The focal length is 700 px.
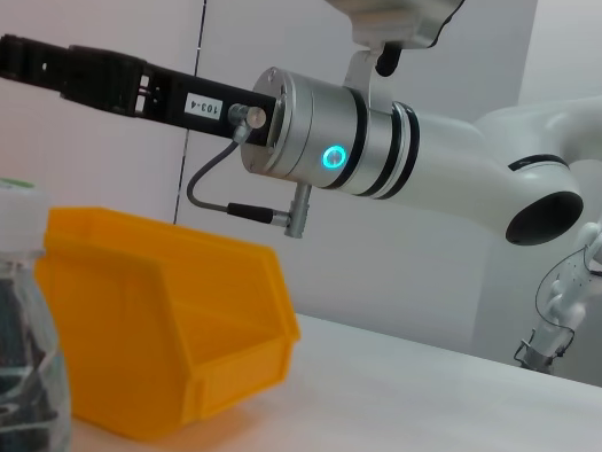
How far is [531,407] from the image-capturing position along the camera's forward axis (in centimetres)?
63.3

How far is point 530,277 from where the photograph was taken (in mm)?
2214

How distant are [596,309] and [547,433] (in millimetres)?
1668

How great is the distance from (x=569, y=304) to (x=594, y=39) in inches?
33.79

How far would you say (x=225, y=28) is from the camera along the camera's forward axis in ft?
2.880

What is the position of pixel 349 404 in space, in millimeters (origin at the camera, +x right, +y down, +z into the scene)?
(39, 146, 571)

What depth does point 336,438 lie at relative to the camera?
19.65 inches

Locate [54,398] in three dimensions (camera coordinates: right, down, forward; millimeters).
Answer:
(-71, 50, 205)

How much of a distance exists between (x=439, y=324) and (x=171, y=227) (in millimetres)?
383

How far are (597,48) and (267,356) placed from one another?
196.1 cm

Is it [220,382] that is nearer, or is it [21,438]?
[21,438]

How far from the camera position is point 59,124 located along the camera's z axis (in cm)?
66.3

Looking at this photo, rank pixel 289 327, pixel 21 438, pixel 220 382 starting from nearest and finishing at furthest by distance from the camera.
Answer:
1. pixel 21 438
2. pixel 220 382
3. pixel 289 327

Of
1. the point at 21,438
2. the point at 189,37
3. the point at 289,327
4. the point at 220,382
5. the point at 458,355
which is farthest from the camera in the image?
the point at 189,37

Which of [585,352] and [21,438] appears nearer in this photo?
[21,438]

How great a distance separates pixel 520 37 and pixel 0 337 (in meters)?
0.720

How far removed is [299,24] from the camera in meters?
0.854

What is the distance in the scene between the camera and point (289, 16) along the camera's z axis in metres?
0.856

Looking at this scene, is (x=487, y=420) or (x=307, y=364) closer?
(x=487, y=420)

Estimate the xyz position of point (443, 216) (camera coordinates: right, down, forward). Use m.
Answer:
(0.166, -0.011, 0.813)

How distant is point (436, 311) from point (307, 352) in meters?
0.201

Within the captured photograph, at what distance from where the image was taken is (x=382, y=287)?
2.742ft

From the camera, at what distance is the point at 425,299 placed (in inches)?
32.37
